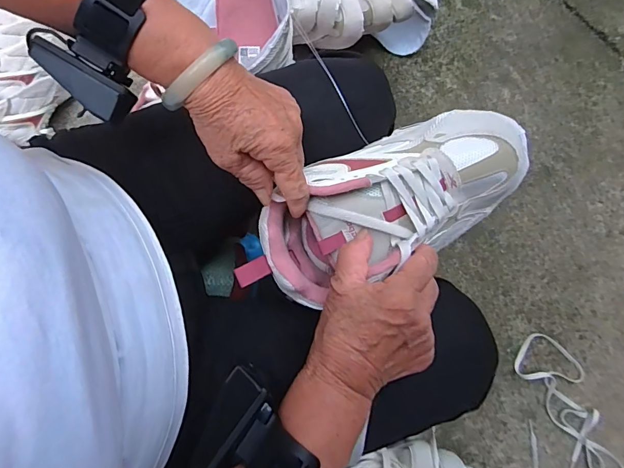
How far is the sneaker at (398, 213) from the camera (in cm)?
35.0
